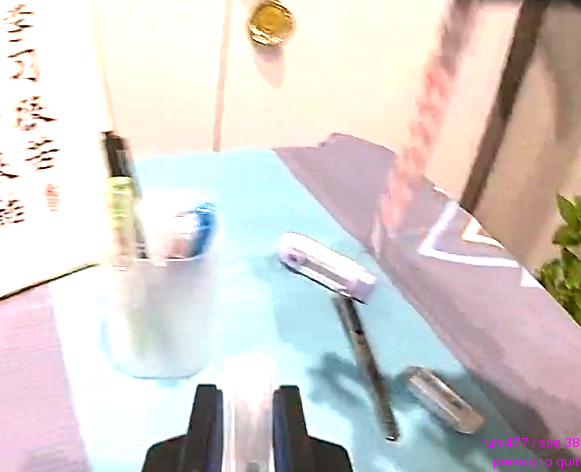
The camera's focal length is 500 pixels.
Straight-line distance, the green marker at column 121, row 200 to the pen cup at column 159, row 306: 2.6 in.
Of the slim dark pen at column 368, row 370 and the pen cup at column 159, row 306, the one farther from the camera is the slim dark pen.
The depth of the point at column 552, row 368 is 13.5 in.
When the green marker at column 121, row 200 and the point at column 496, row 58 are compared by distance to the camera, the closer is the green marker at column 121, row 200.
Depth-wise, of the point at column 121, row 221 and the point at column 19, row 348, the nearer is the point at column 121, row 221.
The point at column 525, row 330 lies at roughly 14.7 in from the camera.
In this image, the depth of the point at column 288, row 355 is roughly 12.5 in.
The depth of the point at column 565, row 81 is 32.3 in.
